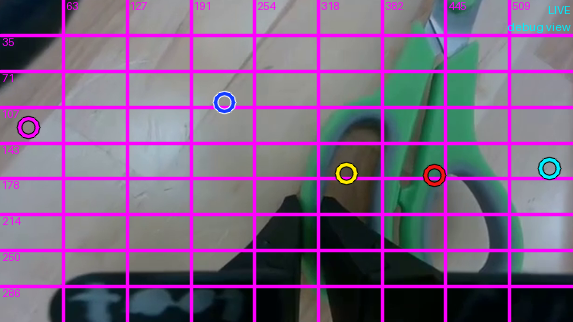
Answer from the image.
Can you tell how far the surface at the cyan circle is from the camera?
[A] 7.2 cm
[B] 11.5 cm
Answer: B
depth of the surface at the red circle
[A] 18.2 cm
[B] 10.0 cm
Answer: B
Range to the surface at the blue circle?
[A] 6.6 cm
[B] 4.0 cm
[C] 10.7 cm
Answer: C
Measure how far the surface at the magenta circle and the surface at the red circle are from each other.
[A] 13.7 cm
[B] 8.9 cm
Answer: A
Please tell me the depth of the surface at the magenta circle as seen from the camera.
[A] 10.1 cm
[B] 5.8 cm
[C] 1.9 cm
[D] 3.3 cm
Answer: A
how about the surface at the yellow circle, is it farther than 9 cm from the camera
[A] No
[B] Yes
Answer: B
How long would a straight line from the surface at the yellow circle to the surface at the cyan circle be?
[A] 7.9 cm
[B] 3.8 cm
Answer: A
